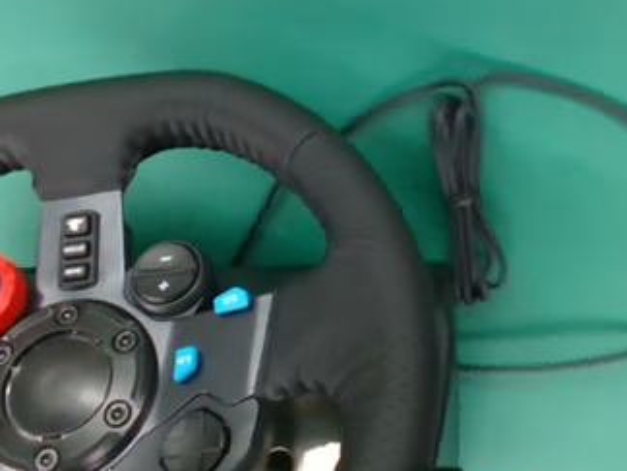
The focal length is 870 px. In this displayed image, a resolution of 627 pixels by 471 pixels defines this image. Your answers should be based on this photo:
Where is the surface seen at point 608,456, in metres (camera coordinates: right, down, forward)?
(0.155, 0.116, 0.451)

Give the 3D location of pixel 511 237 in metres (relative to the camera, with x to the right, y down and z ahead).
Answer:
(0.100, 0.001, 0.434)

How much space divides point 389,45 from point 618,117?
0.374 feet

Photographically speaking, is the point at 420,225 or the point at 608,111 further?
the point at 420,225

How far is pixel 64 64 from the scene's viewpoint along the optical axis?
0.466 m

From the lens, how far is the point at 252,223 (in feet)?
1.522

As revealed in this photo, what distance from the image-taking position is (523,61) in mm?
412

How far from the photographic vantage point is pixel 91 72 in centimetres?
46.4

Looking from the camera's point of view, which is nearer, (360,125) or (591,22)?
(591,22)

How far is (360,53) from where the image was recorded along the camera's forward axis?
42.9 centimetres

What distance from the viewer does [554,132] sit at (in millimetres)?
417

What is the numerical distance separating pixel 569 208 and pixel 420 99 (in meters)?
0.091

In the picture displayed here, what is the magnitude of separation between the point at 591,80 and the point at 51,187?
25.3cm

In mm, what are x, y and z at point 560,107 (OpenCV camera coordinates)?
(118, -61, 413)

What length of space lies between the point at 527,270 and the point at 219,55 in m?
0.189

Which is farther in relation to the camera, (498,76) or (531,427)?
(531,427)

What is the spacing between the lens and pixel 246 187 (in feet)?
1.510

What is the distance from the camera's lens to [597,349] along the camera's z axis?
43.8 cm

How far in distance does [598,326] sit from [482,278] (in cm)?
6.7

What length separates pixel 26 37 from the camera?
467 millimetres

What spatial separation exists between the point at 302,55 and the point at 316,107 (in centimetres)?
2.6
